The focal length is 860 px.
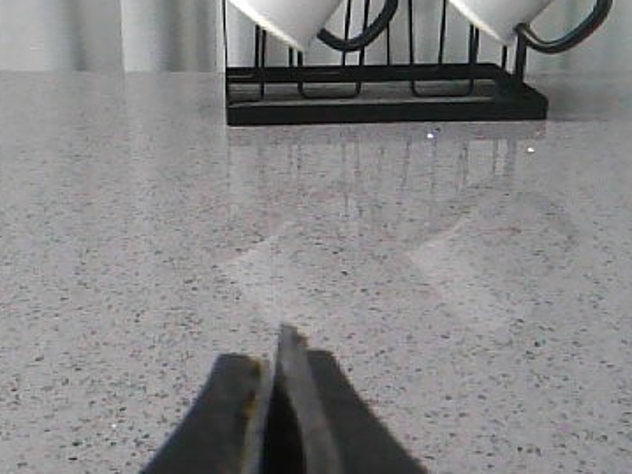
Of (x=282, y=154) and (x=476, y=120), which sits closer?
(x=282, y=154)

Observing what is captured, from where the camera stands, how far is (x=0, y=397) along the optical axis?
285 millimetres

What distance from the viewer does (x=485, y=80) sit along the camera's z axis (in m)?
0.71

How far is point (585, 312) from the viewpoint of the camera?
0.35m

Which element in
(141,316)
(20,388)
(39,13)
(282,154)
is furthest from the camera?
(39,13)

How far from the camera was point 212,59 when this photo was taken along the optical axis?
0.77m

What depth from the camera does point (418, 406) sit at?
284 mm

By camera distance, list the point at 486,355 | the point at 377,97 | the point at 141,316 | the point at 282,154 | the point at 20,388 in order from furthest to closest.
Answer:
the point at 377,97 > the point at 282,154 > the point at 141,316 > the point at 486,355 > the point at 20,388

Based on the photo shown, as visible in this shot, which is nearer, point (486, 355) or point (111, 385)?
point (111, 385)

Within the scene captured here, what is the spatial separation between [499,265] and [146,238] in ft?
0.54

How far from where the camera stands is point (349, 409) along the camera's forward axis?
10.1 centimetres

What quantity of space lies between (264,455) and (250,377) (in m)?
0.01

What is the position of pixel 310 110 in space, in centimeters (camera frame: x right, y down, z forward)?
(-0.4, -8.8, 59.5)

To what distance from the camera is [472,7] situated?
555mm

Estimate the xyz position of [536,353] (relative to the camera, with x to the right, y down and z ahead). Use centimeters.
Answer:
(7.9, 4.2, 31.8)

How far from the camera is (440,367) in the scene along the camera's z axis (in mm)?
308

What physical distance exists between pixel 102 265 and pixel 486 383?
0.585ft

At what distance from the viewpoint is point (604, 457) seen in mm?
262

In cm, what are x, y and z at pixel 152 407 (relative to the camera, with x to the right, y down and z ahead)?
(-5.3, 5.5, 28.0)

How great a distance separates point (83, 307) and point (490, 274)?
172 mm

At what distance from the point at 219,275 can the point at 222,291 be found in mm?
16
